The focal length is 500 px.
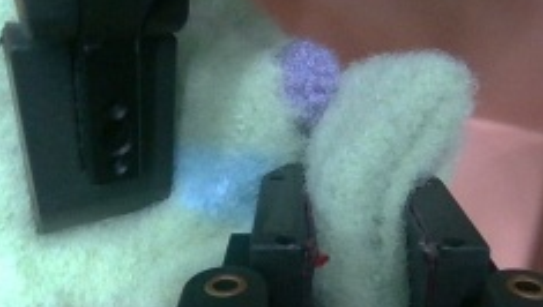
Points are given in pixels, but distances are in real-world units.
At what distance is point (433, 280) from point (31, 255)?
67 mm

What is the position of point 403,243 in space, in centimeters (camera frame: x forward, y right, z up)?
(8.7, 2.3, -1.6)

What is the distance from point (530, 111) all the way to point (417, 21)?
4.9 cm

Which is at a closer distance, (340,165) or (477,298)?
(477,298)

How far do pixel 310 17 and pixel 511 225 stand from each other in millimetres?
85

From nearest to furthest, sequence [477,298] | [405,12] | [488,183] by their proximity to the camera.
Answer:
[477,298], [405,12], [488,183]

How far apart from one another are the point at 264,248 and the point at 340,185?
0.023 m

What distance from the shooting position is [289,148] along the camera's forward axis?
104 millimetres

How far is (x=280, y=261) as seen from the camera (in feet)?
0.239

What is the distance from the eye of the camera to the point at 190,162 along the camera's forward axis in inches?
4.11

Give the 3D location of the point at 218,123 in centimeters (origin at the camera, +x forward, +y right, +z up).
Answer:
(10.7, -1.1, 0.6)

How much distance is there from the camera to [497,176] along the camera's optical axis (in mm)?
150

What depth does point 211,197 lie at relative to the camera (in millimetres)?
102

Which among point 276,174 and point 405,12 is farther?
point 405,12

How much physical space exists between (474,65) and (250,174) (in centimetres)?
6.2

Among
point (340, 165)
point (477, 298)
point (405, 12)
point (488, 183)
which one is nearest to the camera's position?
point (477, 298)

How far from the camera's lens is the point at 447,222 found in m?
0.078

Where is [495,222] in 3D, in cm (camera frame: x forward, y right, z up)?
(14.7, 6.8, -2.1)

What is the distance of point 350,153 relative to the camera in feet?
0.300

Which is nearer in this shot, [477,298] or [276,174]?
[477,298]

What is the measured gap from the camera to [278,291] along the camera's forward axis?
0.240ft

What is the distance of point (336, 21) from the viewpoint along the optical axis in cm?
13.4
